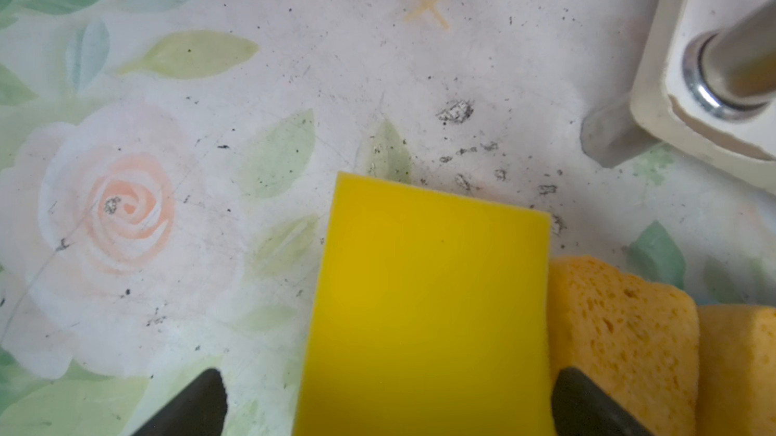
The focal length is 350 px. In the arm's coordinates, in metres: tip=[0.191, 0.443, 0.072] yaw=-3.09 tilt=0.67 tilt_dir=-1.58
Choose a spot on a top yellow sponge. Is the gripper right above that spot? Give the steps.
Top yellow sponge: pixel (425, 389)
Spot straight below the gripper: (385, 379)
Gap right in the picture ≈ 0.012 m
Gap up in the picture ≈ -0.003 m
Picture right, in the arm's axes = (cos(yaw), sin(yaw)) = (cos(-3.09), sin(-3.09)) = (-0.999, -0.052)
Picture up, in the arm's axes = (-sin(yaw), cos(yaw)) = (0.052, -0.999)
Move = gap right × picture right + gap up × picture up = 0.012 × (-0.999, -0.052) + (-0.003) × (0.052, -0.999) = (-0.012, 0.002) m
New position = tip + move = (0.191, 0.443) + (-0.012, 0.002) = (0.179, 0.445) m
Length of the move = √((-0.012)² + 0.002²) = 0.012 m
Lined up (within 0.02 m)? 0.012 < 0.02, so yes
